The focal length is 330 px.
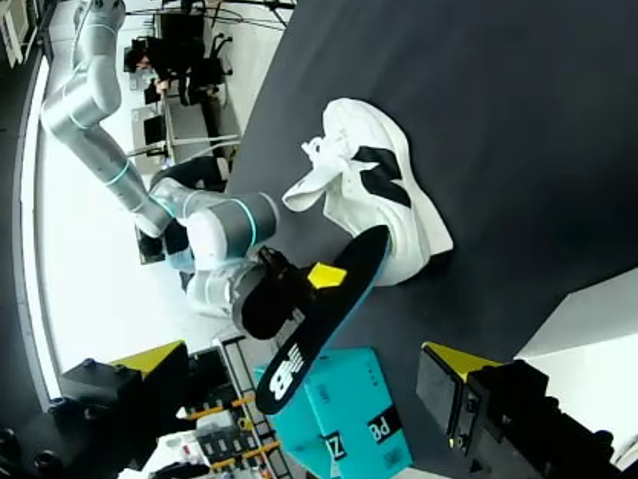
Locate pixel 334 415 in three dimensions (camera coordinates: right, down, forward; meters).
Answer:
(0.030, 0.314, 0.516)

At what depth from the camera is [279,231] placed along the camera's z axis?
86.5 centimetres

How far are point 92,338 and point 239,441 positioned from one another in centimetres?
176.9

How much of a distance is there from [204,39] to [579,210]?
4838 mm

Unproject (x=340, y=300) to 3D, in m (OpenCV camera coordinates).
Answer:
(0.022, 0.064, 0.332)

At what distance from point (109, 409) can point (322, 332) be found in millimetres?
257

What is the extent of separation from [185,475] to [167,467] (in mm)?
168

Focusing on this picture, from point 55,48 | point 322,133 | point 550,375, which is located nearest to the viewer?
point 550,375

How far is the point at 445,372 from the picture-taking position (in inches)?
3.11

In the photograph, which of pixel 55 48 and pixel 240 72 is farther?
pixel 55 48

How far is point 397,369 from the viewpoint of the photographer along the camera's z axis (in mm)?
543

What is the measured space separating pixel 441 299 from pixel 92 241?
3.568 meters

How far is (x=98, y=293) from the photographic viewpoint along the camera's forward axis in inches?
108.17

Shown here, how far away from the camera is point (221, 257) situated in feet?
1.725

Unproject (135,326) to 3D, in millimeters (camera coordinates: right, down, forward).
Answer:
(-1855, 910, 2830)

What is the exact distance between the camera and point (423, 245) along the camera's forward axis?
0.376 meters

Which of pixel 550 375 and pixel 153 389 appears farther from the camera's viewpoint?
pixel 550 375

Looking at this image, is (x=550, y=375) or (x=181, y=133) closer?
(x=550, y=375)

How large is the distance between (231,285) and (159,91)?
3.512 m

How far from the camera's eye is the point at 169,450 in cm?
251.9

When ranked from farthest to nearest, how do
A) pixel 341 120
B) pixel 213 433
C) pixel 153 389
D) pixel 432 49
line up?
pixel 213 433
pixel 341 120
pixel 432 49
pixel 153 389

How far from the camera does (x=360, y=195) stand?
39.0 centimetres

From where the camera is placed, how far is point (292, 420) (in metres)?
0.852
